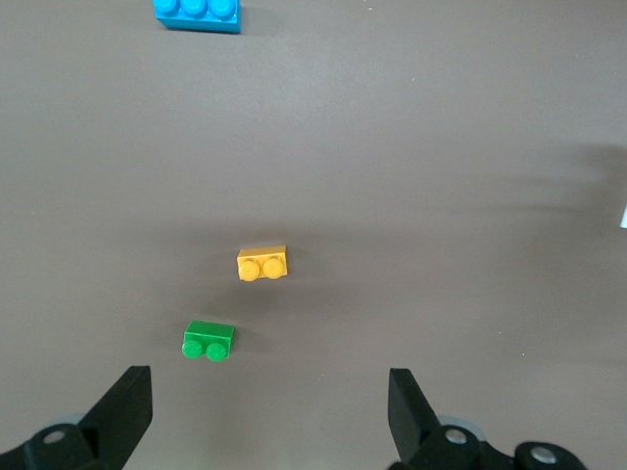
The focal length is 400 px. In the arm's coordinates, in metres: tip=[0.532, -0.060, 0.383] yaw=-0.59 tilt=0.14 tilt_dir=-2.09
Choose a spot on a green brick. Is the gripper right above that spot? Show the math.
Green brick: at (209, 339)
Going straight down, the gripper lands at: (286, 206)
Error right in the picture ~ -0.105 m
Error up in the picture ~ -0.167 m
Picture right, in the arm's axes = (cos(yaw), sin(yaw)) = (cos(-0.59), sin(-0.59)) = (0.831, -0.556)
Picture up, in the arm's axes = (-sin(yaw), cos(yaw)) = (0.556, 0.831)
Move = error right * picture right + error up * picture up = -0.105 * (0.831, -0.556) + (-0.167) * (0.556, 0.831) = (-0.180, -0.080) m
Target = tip + move = (0.532, -0.060) + (-0.180, -0.080) = (0.352, -0.140) m
Length of the move = sqrt((-0.180)**2 + (-0.080)**2) = 0.197 m
Lined up (within 0.02 m)? 0.197 >= 0.02, so no
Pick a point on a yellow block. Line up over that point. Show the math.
Yellow block: at (258, 262)
Going straight down, the gripper lands at: (286, 206)
Error right in the picture ~ -0.036 m
Error up in the picture ~ -0.063 m
Picture right, in the arm's axes = (cos(yaw), sin(yaw)) = (cos(-0.59), sin(-0.59)) = (0.831, -0.556)
Picture up, in the arm's axes = (-sin(yaw), cos(yaw)) = (0.556, 0.831)
Move = error right * picture right + error up * picture up = -0.036 * (0.831, -0.556) + (-0.063) * (0.556, 0.831) = (-0.065, -0.032) m
Target = tip + move = (0.532, -0.060) + (-0.065, -0.032) = (0.467, -0.092) m
Length of the move = sqrt((-0.065)**2 + (-0.032)**2) = 0.072 m
Lined up to begin with (within 0.02 m)? 0.072 >= 0.02, so no
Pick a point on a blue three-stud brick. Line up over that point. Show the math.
Blue three-stud brick: at (182, 9)
Going straight down, the gripper lands at: (286, 206)
Error right in the picture ~ -0.113 m
Error up in the picture ~ 0.236 m
Picture right, in the arm's axes = (cos(yaw), sin(yaw)) = (cos(-0.59), sin(-0.59)) = (0.831, -0.556)
Picture up, in the arm's axes = (-sin(yaw), cos(yaw)) = (0.556, 0.831)
Move = error right * picture right + error up * picture up = -0.113 * (0.831, -0.556) + 0.236 * (0.556, 0.831) = (0.037, 0.259) m
Target = tip + move = (0.532, -0.060) + (0.037, 0.259) = (0.569, 0.199) m
Length of the move = sqrt(0.037**2 + 0.259**2) = 0.262 m
Lined up to begin with (within 0.02 m)? 0.262 >= 0.02, so no
